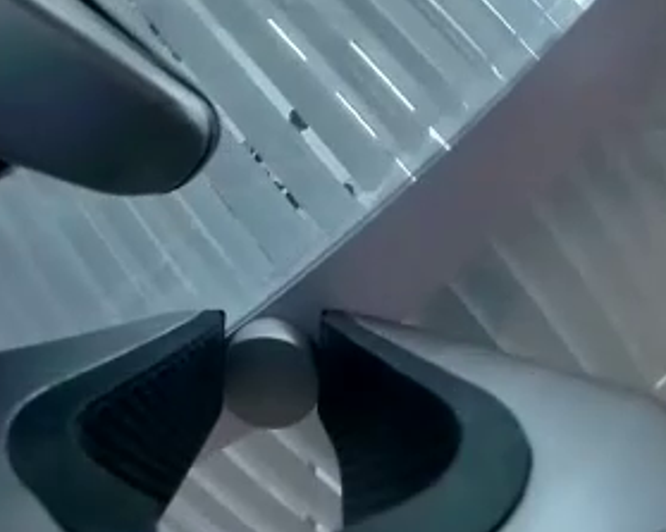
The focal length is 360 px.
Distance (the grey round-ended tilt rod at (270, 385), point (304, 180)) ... 77mm
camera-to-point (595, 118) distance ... 127mm
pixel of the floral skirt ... not in this picture
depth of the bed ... not in the image
